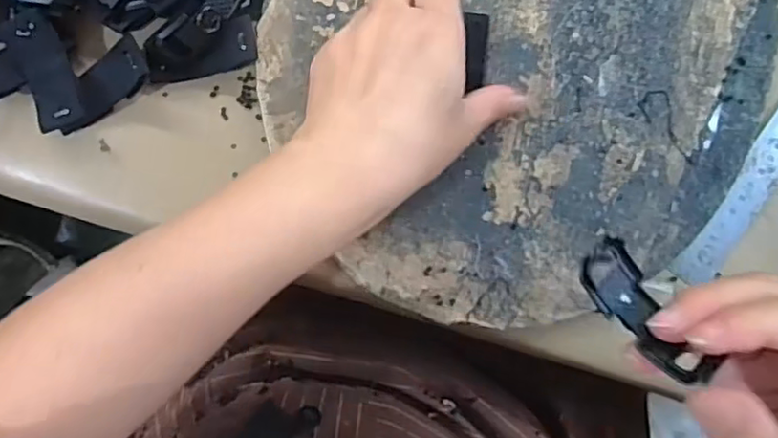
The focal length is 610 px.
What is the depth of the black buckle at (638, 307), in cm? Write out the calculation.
Edge pixels: (590, 250), (705, 384)
Physical span ≈ 6.6 cm
Span in pixels = √((705 − 590)² + (384 − 250)²) = 177 px
Depth = focal length × physical span / span in pixels = 610 × 6.6 / 177 = 22.7 cm
